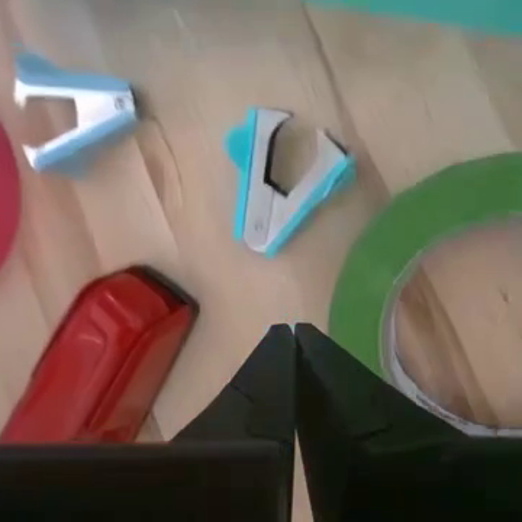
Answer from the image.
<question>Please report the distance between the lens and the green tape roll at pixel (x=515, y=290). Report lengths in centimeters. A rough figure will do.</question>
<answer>17</answer>
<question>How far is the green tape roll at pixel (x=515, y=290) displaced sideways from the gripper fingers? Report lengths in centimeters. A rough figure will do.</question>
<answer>right 8</answer>
